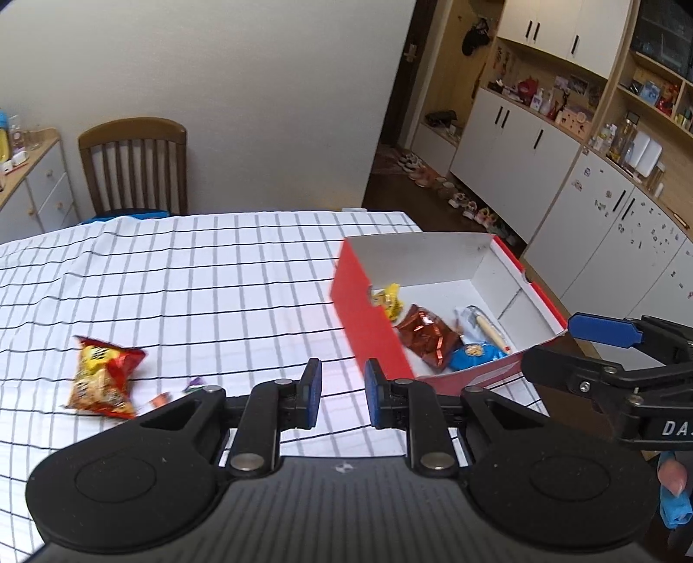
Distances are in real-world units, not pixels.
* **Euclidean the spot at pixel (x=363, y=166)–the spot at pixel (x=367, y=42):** 56 centimetres.
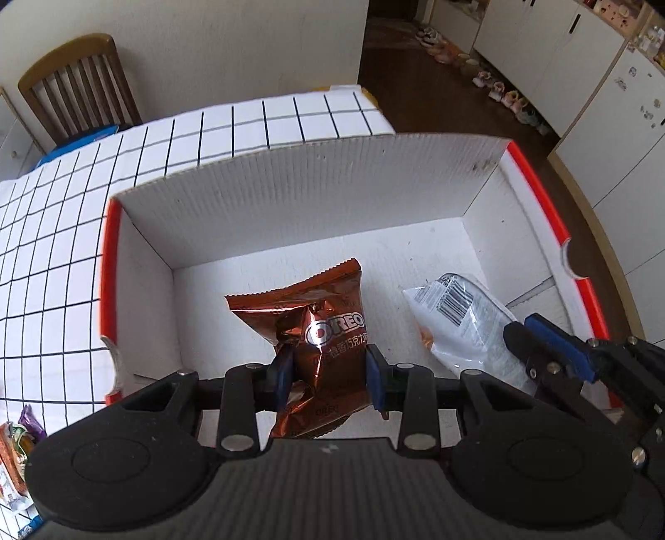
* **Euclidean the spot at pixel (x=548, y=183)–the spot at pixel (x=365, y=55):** 143 centimetres.
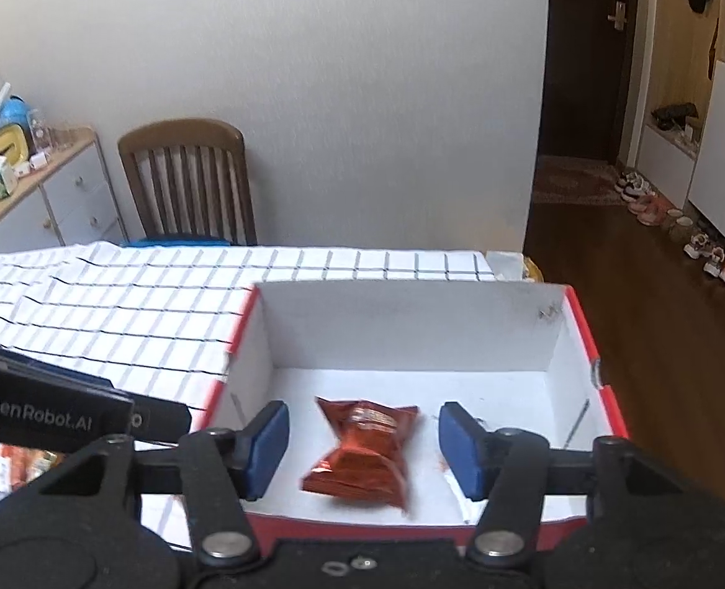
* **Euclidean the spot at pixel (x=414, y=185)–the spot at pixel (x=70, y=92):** 110 centimetres.
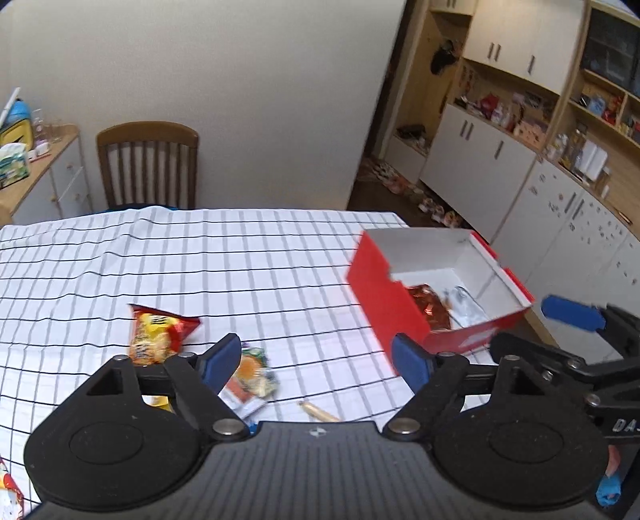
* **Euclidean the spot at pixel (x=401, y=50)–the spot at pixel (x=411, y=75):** 32 centimetres.
